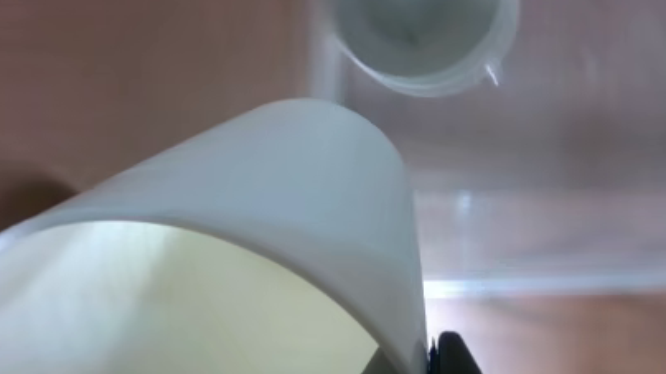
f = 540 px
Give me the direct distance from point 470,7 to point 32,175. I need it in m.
Around 0.271 metres.

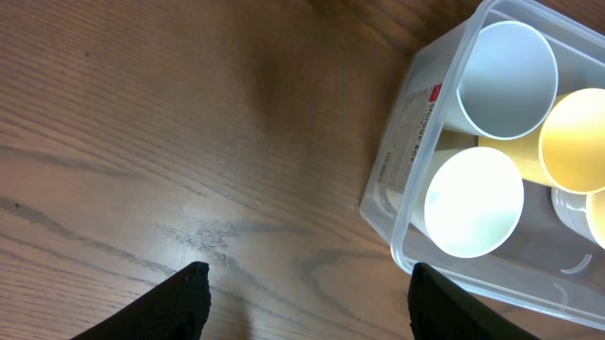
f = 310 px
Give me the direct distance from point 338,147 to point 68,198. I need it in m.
Around 0.227 metres.

